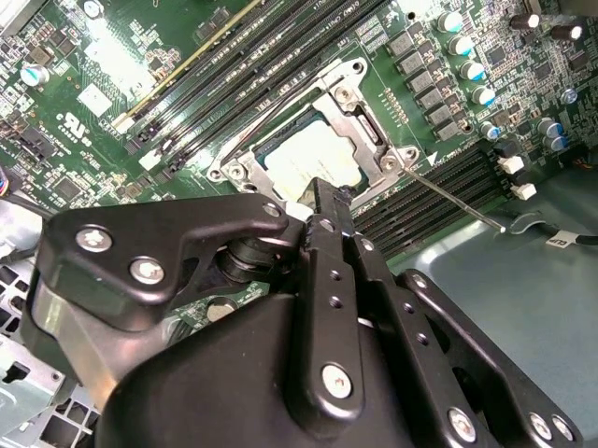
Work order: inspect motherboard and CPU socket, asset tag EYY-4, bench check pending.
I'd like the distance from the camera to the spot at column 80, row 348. around 6.6 centimeters
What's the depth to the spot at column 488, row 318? around 18.3 centimeters
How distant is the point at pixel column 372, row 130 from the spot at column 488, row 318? around 11.2 centimeters
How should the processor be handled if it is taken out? Gently, by its edges, without touching the contacts.
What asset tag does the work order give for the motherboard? EYY-4
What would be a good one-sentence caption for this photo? A black robotic gripper reaches toward the processor socket on a green circuit board.
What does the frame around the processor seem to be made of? Silvery metal
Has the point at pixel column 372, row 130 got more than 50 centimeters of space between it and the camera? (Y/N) N
